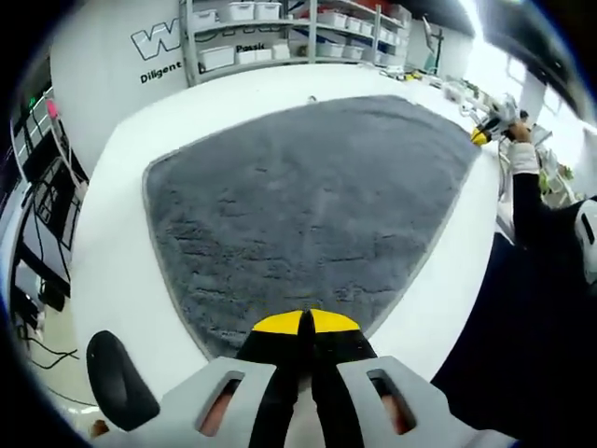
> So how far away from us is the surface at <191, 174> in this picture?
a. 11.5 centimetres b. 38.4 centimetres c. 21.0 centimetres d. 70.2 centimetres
c.
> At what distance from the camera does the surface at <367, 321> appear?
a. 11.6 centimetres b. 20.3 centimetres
a.
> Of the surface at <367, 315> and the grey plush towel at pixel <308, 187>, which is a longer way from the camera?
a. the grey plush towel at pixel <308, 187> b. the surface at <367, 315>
a.
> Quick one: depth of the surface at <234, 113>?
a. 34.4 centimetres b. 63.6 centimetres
a.
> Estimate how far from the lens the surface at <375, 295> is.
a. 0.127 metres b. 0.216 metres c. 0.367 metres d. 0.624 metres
a.
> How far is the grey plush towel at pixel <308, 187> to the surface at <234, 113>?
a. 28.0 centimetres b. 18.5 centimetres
a.
